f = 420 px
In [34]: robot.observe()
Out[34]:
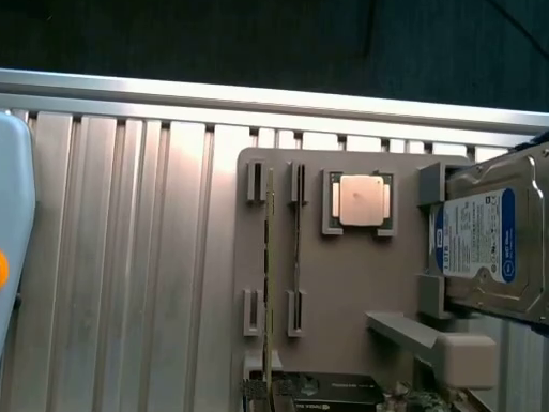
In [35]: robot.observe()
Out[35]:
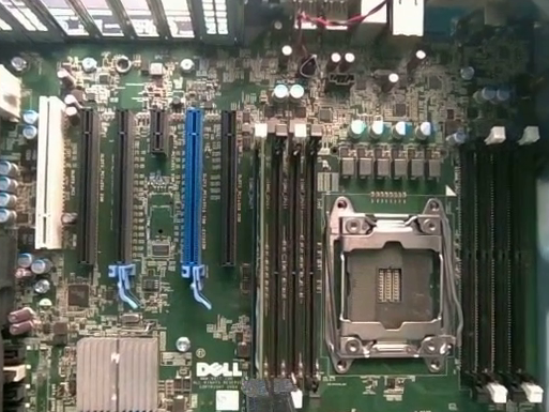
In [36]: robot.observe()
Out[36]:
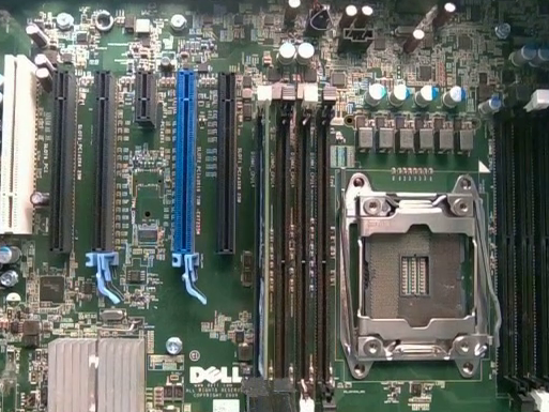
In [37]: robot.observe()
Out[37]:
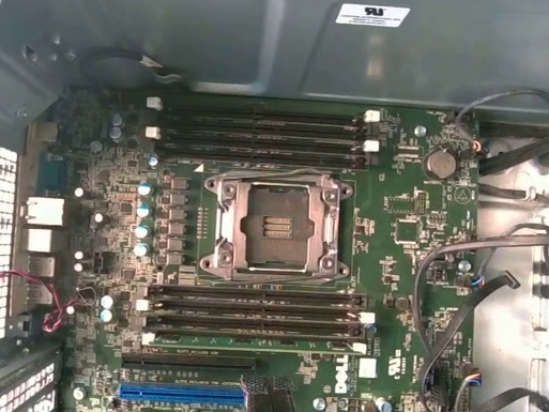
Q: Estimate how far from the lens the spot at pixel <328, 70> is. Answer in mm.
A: 259
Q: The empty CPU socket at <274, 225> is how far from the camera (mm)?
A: 293
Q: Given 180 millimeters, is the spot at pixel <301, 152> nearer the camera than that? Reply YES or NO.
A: NO
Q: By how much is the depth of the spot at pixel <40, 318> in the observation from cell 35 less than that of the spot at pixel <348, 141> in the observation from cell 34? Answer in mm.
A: 156
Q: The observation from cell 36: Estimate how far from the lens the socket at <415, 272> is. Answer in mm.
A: 217
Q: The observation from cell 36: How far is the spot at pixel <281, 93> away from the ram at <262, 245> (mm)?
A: 74
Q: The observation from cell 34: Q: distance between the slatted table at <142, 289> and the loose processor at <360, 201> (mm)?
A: 202
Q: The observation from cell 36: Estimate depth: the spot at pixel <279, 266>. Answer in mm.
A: 211
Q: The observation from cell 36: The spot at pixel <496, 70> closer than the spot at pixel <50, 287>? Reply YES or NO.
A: NO
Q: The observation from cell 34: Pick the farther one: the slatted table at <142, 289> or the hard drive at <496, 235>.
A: slatted table
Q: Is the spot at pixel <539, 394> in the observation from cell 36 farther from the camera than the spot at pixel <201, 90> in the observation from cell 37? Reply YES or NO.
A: NO
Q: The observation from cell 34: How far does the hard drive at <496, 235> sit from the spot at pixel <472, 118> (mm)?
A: 164
